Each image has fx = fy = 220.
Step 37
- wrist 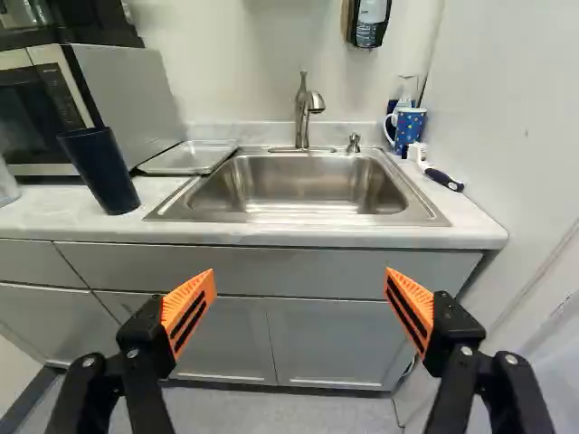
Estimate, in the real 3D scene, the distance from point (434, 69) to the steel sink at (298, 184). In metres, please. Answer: about 0.538 m
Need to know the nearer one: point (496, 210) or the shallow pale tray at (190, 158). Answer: point (496, 210)
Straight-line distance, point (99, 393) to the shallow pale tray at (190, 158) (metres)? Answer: about 0.750 m
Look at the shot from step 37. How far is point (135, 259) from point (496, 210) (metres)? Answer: about 0.718 m
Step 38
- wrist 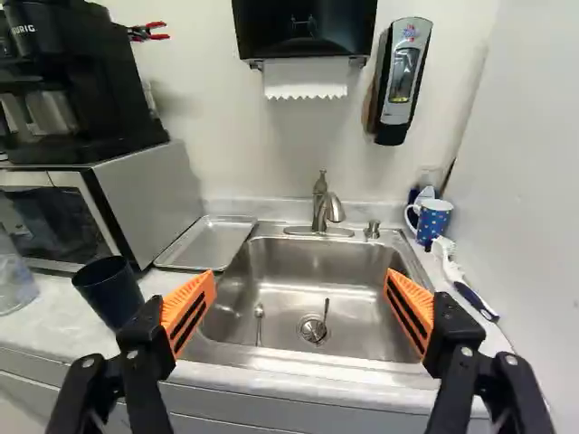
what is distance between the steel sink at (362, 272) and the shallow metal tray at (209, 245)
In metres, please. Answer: about 0.518 m
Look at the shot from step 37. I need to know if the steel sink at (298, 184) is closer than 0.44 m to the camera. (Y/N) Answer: N
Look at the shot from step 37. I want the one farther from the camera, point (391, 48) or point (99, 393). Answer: point (391, 48)
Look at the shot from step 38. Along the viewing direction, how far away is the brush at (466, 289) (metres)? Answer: about 0.499 m
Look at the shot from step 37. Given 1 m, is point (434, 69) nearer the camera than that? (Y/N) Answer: Y
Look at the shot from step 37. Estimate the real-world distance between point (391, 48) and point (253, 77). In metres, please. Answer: about 0.460 m
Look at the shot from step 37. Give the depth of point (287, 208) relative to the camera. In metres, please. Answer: about 0.810 m
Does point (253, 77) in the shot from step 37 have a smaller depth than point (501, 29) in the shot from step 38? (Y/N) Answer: N
